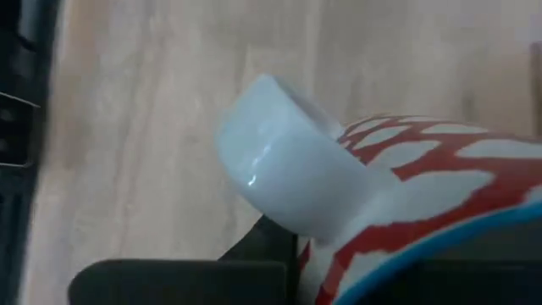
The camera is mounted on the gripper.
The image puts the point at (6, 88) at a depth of 17.7 cm.
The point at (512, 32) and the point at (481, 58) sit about 3.5 cm from each other.
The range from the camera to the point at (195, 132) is 20.1 cm.
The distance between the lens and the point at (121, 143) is 19.9 cm.
